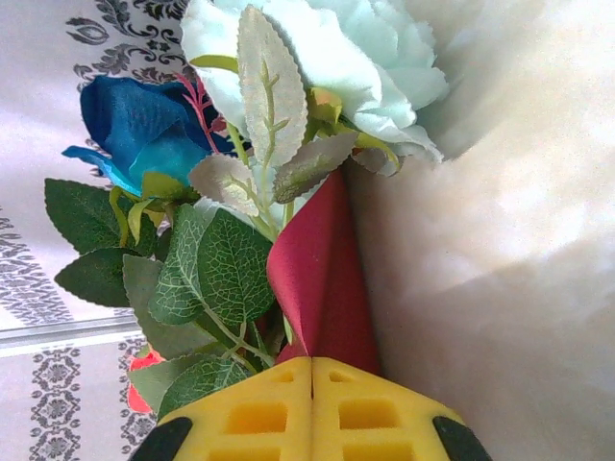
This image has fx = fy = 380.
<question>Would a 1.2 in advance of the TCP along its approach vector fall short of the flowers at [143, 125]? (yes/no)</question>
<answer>yes</answer>
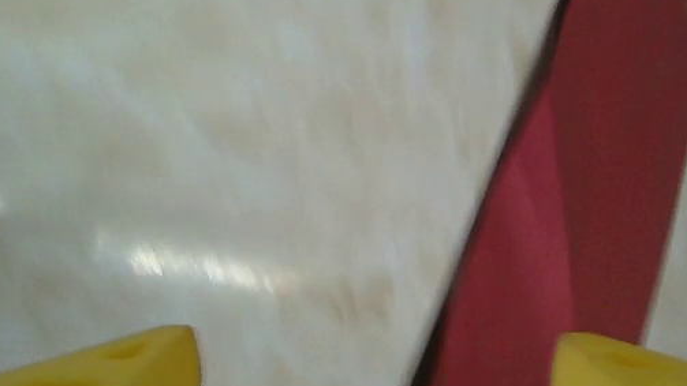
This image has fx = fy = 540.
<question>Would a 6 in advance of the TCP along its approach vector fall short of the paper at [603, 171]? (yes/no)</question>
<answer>yes</answer>
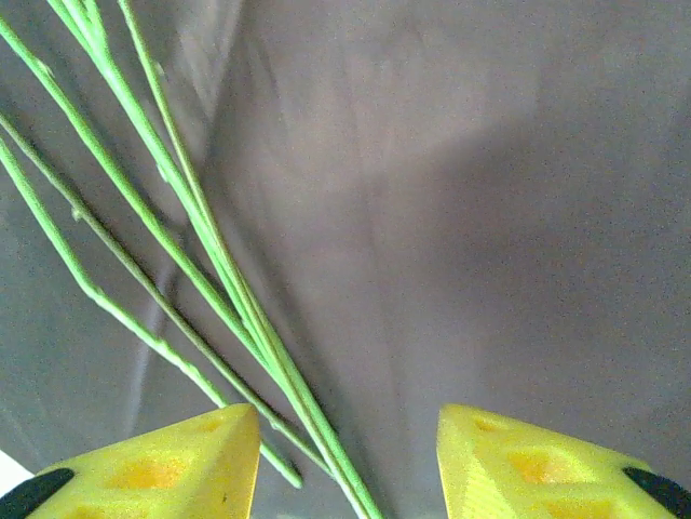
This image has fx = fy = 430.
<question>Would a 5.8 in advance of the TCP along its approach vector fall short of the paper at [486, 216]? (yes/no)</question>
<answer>no</answer>
